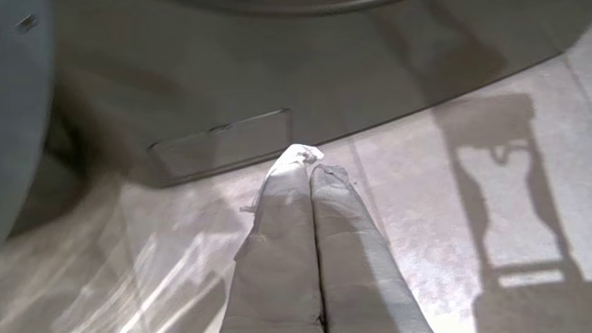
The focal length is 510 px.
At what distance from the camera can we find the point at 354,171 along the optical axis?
748 millimetres

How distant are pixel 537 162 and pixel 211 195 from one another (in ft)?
1.535

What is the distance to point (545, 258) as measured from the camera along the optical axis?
699 mm

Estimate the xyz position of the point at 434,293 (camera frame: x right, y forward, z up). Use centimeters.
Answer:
(18.3, 68.2, -16.9)

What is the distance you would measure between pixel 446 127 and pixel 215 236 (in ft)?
1.223

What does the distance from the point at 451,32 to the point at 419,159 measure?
0.213 m

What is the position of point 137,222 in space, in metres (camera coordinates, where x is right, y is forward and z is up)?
(-0.230, 0.721, -0.081)

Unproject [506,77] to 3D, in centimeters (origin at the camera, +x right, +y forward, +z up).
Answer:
(30.7, 78.2, 13.0)

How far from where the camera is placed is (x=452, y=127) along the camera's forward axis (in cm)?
77.2

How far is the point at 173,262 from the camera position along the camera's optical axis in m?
0.698

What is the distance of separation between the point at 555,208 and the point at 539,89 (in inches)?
7.08

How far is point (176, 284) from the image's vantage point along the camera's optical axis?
687 mm

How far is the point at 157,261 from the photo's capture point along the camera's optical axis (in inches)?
27.51

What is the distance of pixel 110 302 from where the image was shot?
677 millimetres

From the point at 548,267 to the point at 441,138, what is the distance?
227 millimetres

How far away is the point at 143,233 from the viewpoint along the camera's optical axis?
715 mm

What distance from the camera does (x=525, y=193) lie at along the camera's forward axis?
2.408 ft

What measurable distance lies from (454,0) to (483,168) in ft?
0.957
